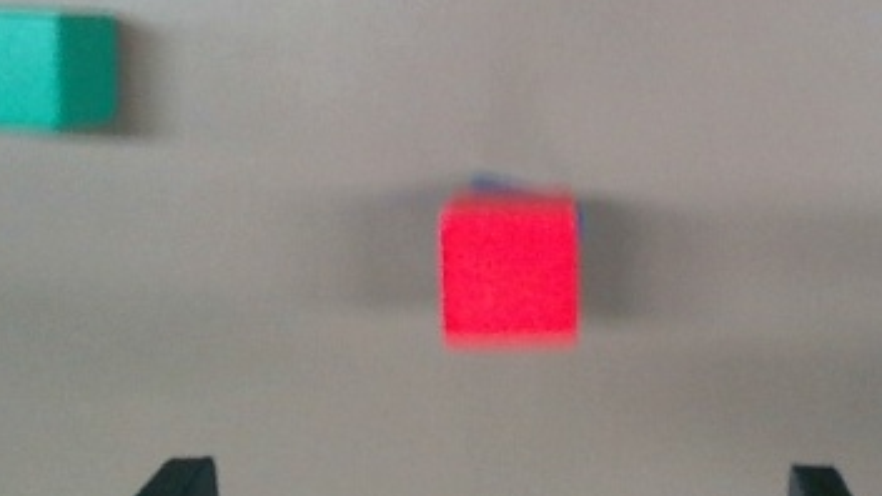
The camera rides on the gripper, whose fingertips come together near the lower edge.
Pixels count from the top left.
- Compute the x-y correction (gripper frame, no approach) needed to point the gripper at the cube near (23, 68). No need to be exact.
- 21cm to the left and 6cm up
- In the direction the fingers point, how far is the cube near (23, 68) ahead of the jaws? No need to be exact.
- 23cm
